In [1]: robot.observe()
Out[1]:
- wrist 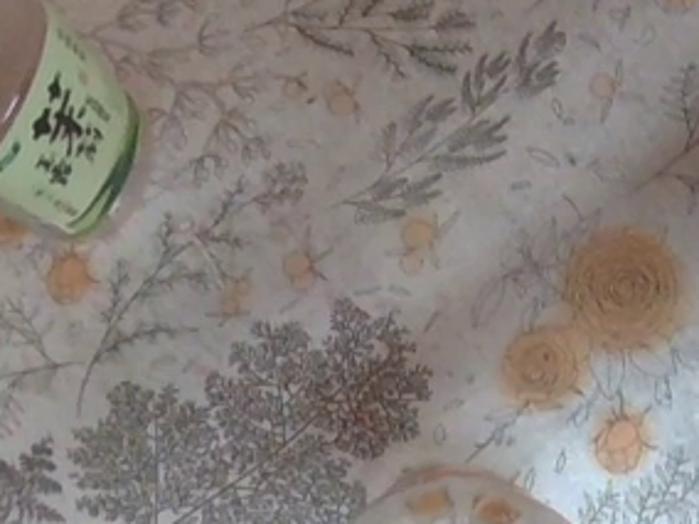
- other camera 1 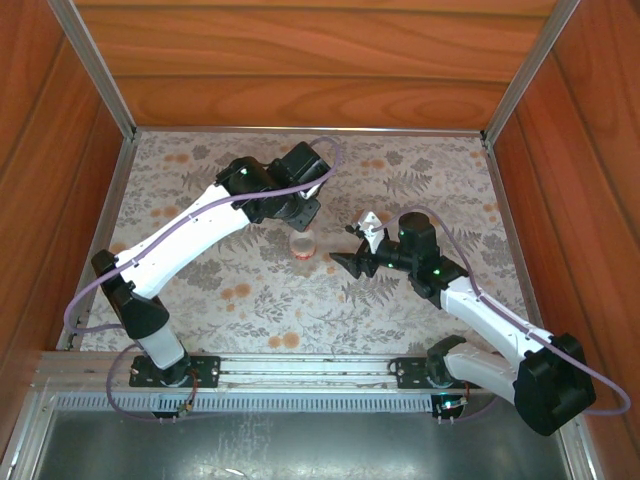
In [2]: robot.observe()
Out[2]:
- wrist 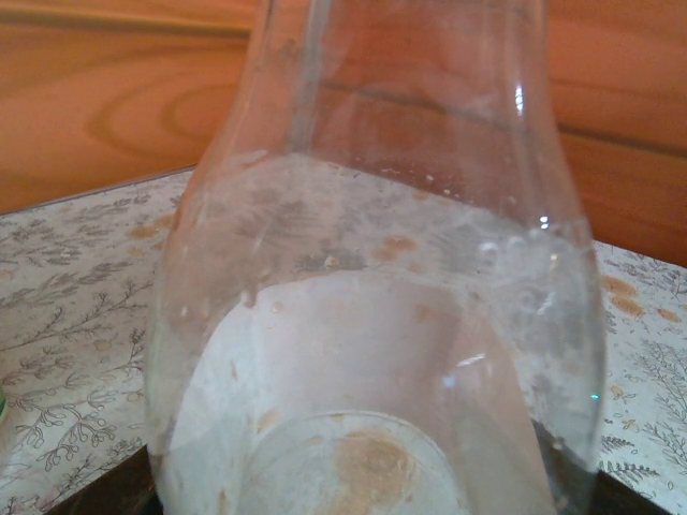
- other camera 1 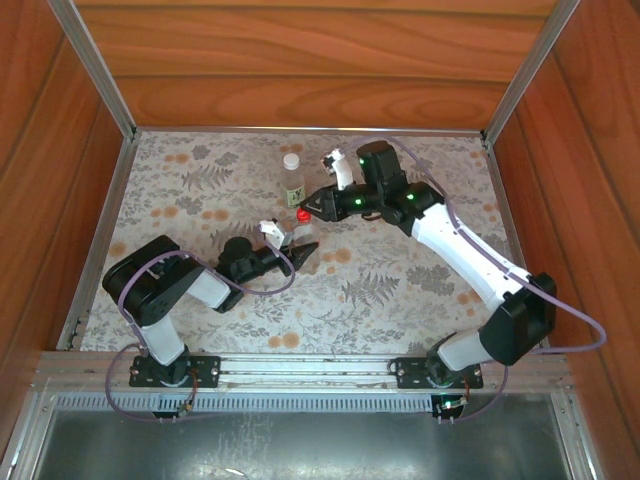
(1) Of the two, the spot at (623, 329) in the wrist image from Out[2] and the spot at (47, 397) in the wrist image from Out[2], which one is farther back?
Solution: My answer is the spot at (623, 329) in the wrist image from Out[2].
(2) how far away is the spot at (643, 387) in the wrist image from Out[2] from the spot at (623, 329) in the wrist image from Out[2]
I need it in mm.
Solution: About 77 mm, straight-line.
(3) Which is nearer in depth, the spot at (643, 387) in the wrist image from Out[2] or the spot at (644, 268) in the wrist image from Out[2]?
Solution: The spot at (643, 387) in the wrist image from Out[2], it seems.
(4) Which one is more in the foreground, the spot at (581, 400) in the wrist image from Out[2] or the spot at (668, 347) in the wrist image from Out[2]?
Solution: The closer one is the spot at (581, 400) in the wrist image from Out[2].
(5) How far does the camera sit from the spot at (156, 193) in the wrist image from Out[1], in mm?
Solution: 384 mm from the camera.
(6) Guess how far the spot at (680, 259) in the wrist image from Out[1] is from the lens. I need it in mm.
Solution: Estimated at 359 mm.
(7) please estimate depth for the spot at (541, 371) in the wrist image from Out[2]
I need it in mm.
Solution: I'd estimate 315 mm.
